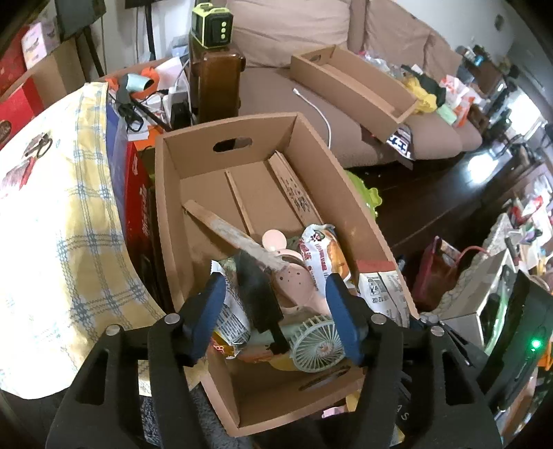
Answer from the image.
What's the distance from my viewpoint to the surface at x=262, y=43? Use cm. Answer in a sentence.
The camera is separated from the surface at x=262, y=43 by 52.0 centimetres.
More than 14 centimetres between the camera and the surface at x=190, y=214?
yes
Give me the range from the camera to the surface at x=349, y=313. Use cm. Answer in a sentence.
Measured from the camera, the surface at x=349, y=313 is 8.1 centimetres away.
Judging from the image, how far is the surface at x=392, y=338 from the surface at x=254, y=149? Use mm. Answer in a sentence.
The actual distance between the surface at x=392, y=338 and the surface at x=254, y=149 is close to 366 millimetres.
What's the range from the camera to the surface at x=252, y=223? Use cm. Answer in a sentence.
The distance between the lens and the surface at x=252, y=223 is 34.3 centimetres.
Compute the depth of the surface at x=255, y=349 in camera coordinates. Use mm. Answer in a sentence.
From the viewpoint of this photo, the surface at x=255, y=349 is 250 millimetres away.
